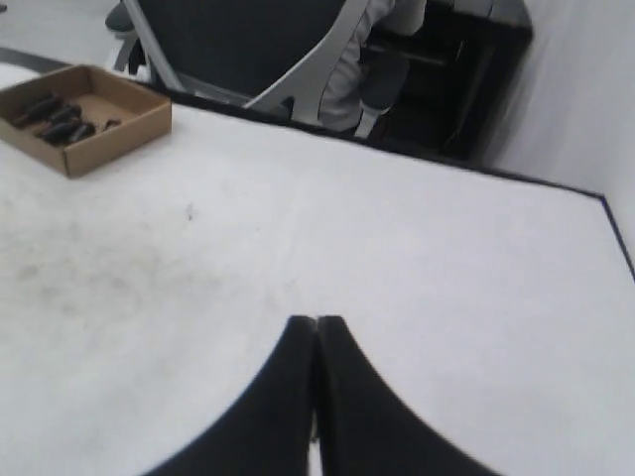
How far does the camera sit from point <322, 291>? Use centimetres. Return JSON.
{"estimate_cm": 46.5}
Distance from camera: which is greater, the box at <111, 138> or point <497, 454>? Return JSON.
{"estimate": "box at <111, 138>"}
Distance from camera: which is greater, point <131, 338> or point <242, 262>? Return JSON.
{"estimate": "point <242, 262>"}
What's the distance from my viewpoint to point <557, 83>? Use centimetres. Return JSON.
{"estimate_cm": 100.1}
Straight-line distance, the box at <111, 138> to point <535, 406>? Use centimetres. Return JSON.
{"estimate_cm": 49.8}
